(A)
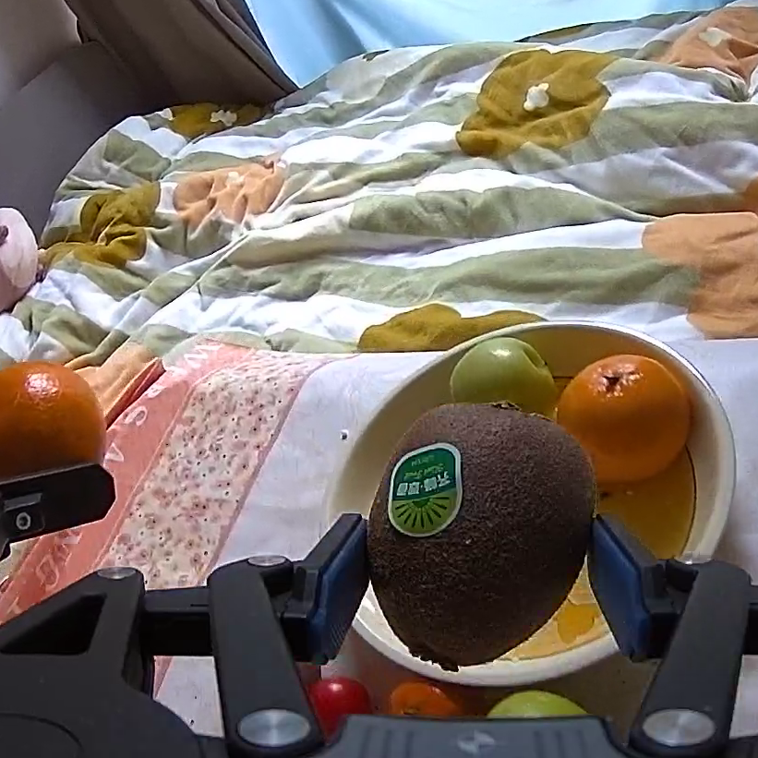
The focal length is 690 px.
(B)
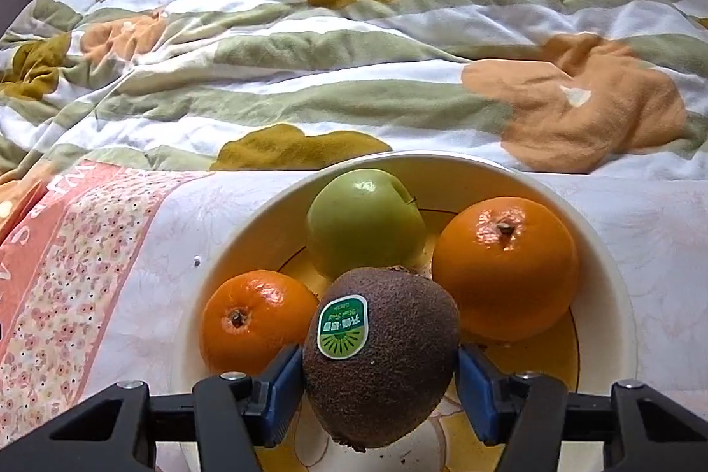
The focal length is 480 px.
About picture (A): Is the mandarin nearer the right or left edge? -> right
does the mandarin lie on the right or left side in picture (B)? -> right
